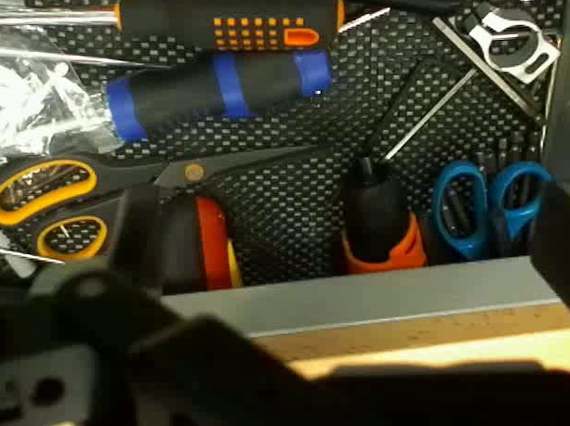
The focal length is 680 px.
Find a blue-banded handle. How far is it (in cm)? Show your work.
Pixel: (223, 95)
Opposite edges: (109, 110), (330, 64)
Span in the image = √((330 − 109)² + (110 − 64)²) = 226 px
Real span ≈ 11.2 cm
Depth = focal length × real span ÷ span in the image = 680 × 11.2 ÷ 226 = 33.7 cm
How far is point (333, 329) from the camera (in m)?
0.35
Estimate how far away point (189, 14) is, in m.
0.32
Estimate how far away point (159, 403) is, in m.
0.10
